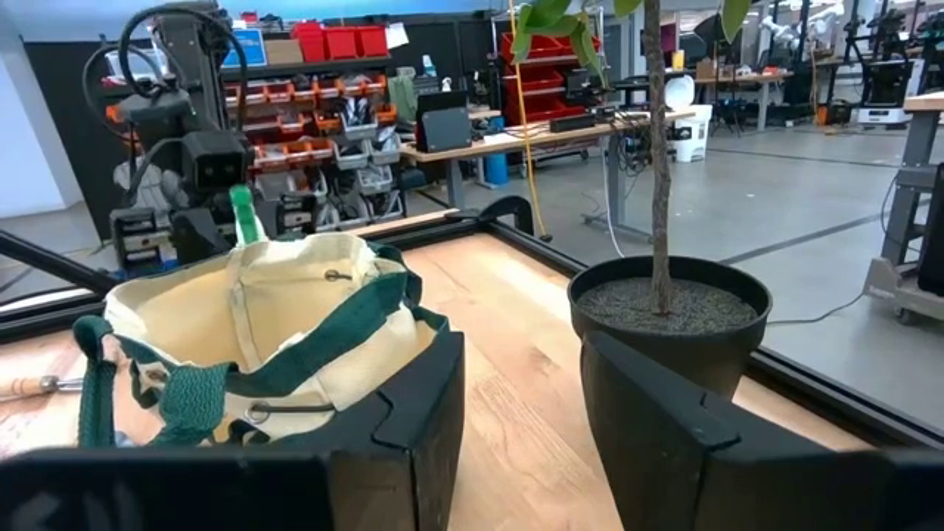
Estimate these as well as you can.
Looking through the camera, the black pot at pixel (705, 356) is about 25.9 centimeters away.
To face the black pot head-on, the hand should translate 11.4 centimeters right and 8.0 centimeters down.
